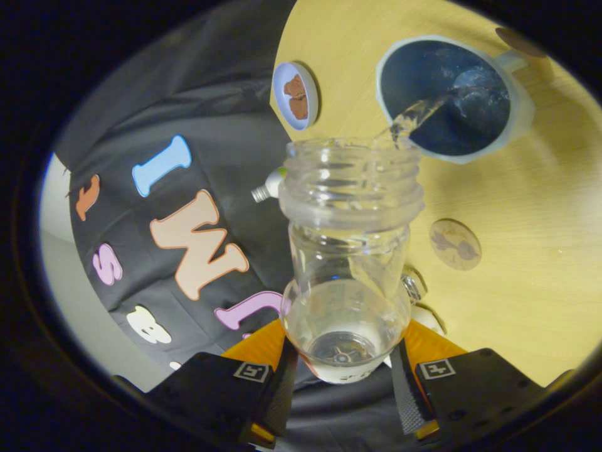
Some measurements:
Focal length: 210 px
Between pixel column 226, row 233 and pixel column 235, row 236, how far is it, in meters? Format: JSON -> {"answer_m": 0.04}
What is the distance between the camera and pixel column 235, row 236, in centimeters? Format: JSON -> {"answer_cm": 70}
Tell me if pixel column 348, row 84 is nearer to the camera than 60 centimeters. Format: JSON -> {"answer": true}
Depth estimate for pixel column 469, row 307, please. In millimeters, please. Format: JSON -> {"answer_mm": 244}
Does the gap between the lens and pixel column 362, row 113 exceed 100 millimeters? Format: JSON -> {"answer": true}
